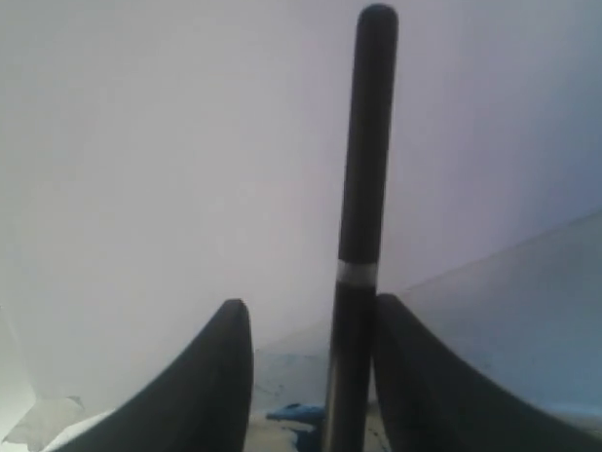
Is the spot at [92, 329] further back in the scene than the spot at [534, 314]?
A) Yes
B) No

A

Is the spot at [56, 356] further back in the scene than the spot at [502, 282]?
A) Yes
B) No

A

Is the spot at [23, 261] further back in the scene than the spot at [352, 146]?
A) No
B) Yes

B

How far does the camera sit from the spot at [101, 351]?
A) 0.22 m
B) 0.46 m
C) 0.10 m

A

